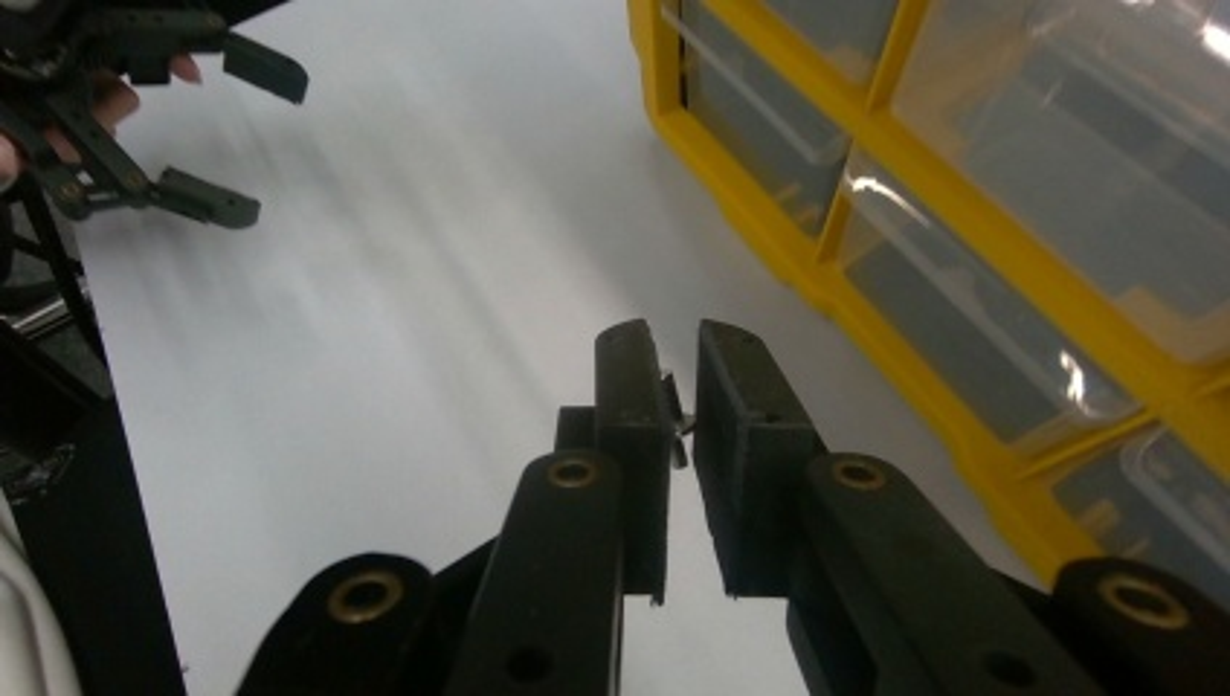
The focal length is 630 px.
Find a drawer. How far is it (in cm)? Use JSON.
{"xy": [1013, 343], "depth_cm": 19.8}
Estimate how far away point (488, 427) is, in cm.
30.7
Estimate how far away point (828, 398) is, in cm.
29.3
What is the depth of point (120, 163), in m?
0.270
